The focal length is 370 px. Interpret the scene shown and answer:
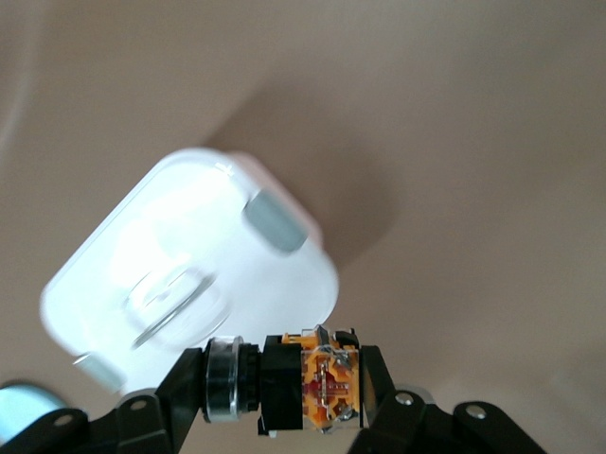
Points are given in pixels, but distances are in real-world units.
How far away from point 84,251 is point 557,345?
655 millimetres

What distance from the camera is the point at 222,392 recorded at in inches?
5.66

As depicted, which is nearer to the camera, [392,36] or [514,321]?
[392,36]

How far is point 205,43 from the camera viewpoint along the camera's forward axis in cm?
44.4

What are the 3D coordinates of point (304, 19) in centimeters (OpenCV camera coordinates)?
(-0.1, -24.3, 42.3)

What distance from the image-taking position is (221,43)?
443mm

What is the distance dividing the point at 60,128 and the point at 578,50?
0.66m

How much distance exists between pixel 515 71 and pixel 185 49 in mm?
394

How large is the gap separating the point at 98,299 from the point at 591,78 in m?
0.61

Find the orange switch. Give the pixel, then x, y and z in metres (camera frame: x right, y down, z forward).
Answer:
[307, 384], at (0.001, 0.063, 0.147)

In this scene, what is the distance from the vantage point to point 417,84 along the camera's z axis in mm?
435

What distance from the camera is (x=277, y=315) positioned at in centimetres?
39.8

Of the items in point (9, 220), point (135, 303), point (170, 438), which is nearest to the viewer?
point (170, 438)

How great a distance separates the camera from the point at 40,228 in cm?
57.4

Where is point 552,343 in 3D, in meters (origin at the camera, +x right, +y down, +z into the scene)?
(0.374, 0.174, 0.548)

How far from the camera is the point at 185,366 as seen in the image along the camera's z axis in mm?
137

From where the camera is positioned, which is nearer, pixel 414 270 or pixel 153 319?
pixel 153 319

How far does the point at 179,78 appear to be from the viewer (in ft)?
1.52
